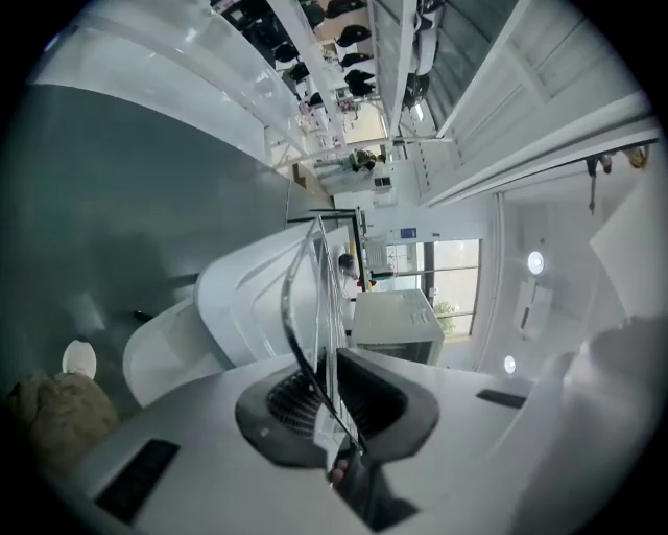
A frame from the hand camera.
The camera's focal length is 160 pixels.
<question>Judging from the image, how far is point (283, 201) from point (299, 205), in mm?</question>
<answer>403 mm</answer>
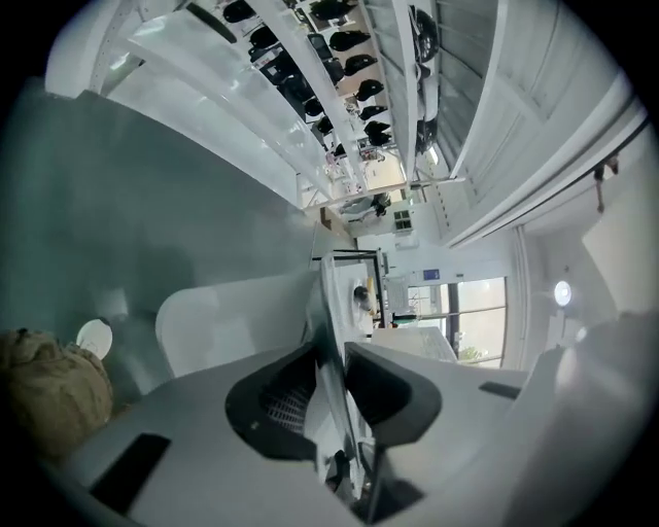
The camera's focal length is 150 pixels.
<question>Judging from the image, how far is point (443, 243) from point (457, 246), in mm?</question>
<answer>404 mm</answer>
